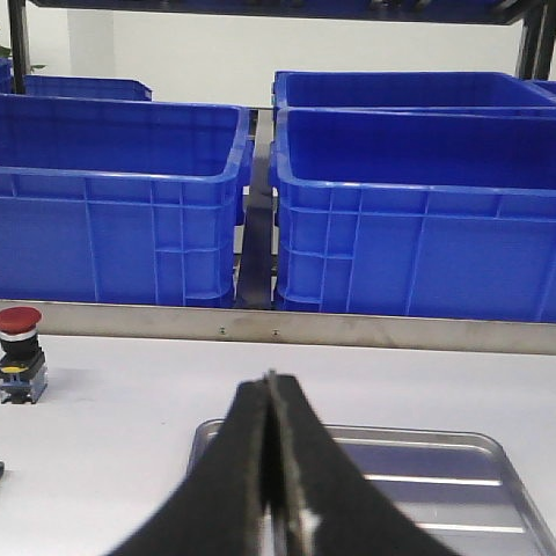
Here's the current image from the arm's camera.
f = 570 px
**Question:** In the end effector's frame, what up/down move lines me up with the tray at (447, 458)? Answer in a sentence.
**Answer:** The gripper's vertical error to the tray at (447, 458), expressed in its own frame, is 21.7 cm down.

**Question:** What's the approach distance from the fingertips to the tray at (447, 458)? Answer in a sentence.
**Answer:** The remaining forward travel before the fingers are even with the tray at (447, 458) is 25.7 cm.

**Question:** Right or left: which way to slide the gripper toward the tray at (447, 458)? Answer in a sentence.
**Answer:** The tray at (447, 458) is positioned to the gripper's right.

